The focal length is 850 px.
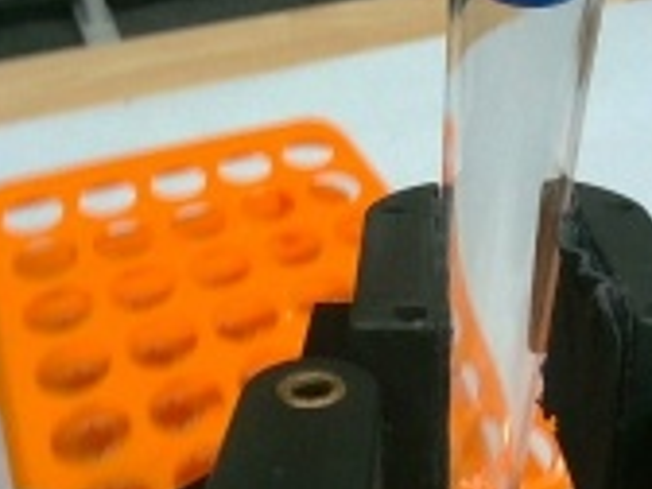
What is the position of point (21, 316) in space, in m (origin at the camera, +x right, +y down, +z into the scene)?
(-0.080, 0.019, 0.235)

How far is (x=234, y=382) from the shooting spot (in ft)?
0.711

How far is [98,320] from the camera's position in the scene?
234mm

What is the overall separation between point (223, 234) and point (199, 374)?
55 mm

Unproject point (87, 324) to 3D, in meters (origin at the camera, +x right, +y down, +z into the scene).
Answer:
(-0.063, 0.021, 0.233)

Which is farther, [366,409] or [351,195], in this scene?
[351,195]

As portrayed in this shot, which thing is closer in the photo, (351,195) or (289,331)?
(289,331)

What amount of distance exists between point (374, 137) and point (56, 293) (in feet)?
0.601

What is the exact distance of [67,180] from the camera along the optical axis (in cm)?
28.1

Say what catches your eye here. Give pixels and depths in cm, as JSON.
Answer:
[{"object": "orange rack", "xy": [180, 289], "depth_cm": 24.3}]

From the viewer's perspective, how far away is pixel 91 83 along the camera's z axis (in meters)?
0.458

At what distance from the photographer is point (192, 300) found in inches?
9.43

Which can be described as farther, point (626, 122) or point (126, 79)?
point (126, 79)

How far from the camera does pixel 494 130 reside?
7.0cm

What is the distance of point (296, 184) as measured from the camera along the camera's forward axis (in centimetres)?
28.0

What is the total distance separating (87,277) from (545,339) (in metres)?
0.184

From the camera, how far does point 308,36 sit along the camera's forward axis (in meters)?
0.500
